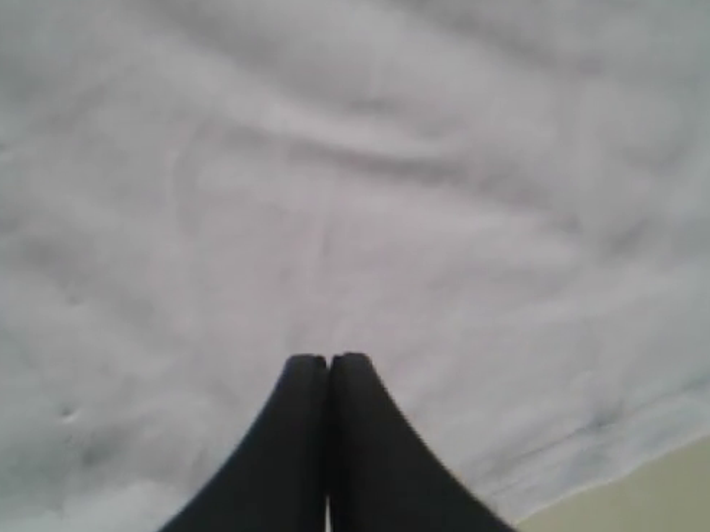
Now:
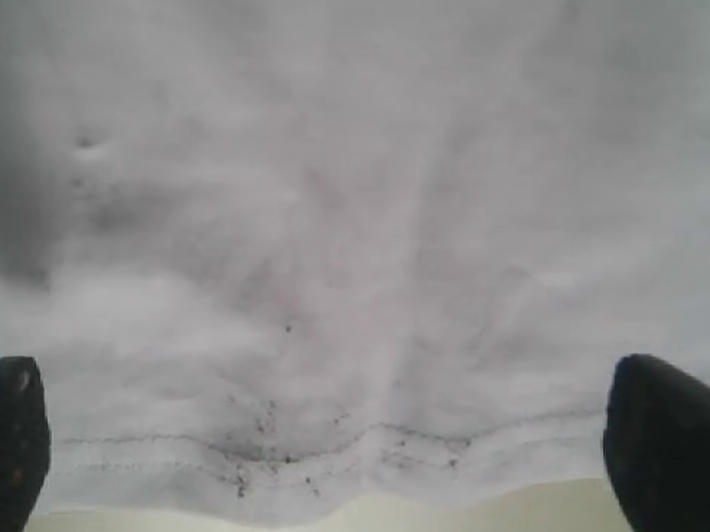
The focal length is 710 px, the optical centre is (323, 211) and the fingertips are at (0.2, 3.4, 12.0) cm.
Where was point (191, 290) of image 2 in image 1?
[158, 486]
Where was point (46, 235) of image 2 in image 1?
[55, 480]
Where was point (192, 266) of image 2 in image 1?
[155, 469]
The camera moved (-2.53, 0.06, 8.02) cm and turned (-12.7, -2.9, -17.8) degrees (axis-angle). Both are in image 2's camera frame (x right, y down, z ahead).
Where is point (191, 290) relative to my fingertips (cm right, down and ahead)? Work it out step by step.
In image 1: (158, 486)
Lens distortion: small, but there's too little parallax to triangulate reliably
Depth by eye: about 14.0 cm
Right of the camera = (x - centre x) * depth / focal length = (191 - 323) * 14.0 / 710 = -2.6 cm
Down from the camera = (y - centre y) * depth / focal length = (290 - 211) * 14.0 / 710 = 1.6 cm
Offset = (right, down, depth) - fingertips = (-2.6, 1.6, 14.0) - (0.2, 3.4, 12.0) = (-2.8, -1.8, 2.0) cm
Would closing now pinch that exact spot? no
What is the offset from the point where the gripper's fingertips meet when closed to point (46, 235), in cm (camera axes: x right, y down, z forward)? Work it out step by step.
In image 1: (55, 480)
Lens distortion: small, but there's too little parallax to triangulate reliably
Depth by eye: about 13.0 cm
Right of the camera = (x - centre x) * depth / focal length = (46 - 323) * 13.0 / 710 = -5.1 cm
Down from the camera = (y - centre y) * depth / focal length = (235 - 211) * 13.0 / 710 = 0.4 cm
Offset = (right, down, depth) - fingertips = (-5.1, 0.4, 13.0) - (0.2, 3.4, 12.0) = (-5.3, -3.0, 1.0) cm
Would closing now pinch that exact spot? no
